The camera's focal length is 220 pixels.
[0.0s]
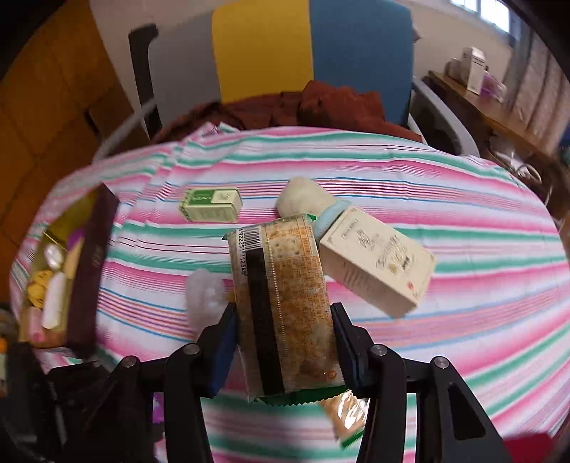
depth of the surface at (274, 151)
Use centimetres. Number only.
31.4
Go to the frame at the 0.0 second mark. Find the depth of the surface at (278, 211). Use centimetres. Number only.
23.5
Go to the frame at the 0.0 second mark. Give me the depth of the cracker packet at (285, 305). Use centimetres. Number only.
10.4
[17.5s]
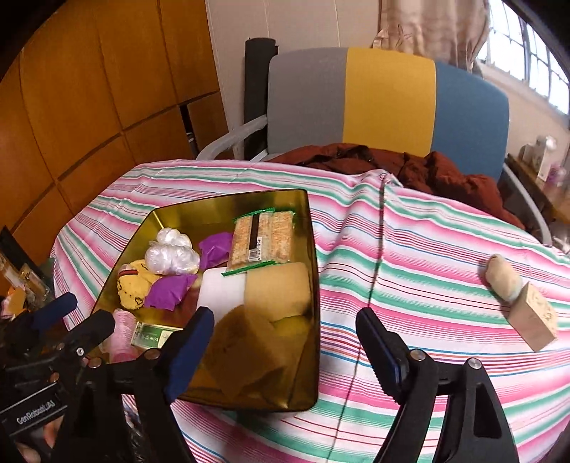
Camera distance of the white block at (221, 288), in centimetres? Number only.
23.8
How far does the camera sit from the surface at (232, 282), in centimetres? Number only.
24.2
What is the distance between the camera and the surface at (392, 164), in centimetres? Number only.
67.4
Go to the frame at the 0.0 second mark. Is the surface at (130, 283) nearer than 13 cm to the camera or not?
no
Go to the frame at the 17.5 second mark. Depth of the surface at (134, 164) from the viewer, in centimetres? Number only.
80.8
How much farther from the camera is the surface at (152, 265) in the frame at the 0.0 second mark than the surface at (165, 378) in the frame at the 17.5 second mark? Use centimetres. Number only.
17.5
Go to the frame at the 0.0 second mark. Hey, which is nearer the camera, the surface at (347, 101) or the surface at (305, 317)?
surface at (305, 317)
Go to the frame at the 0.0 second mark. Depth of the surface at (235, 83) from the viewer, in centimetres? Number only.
66.5
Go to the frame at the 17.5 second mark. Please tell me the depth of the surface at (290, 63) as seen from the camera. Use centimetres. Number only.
73.1
